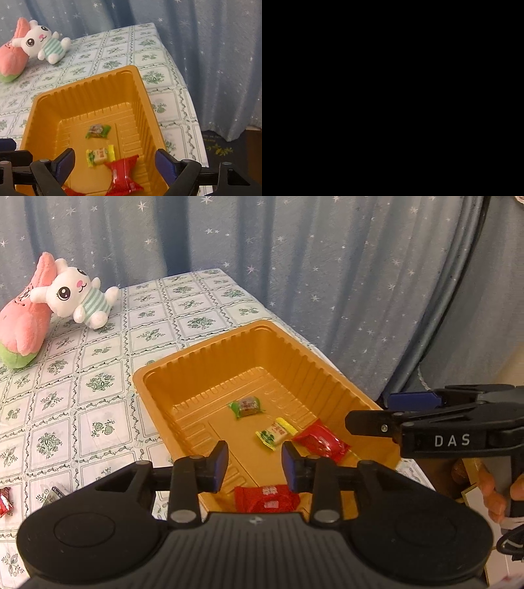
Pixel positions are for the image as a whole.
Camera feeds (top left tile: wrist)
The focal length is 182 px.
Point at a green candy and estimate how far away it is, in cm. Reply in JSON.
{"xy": [98, 130], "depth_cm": 30.8}
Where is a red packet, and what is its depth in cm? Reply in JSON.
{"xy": [123, 177], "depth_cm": 21.6}
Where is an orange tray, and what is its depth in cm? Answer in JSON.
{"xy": [146, 96], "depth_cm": 26.3}
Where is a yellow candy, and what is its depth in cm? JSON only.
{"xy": [99, 155], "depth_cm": 27.3}
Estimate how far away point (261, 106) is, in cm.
81.3
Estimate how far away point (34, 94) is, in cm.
48.5
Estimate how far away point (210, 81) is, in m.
0.78
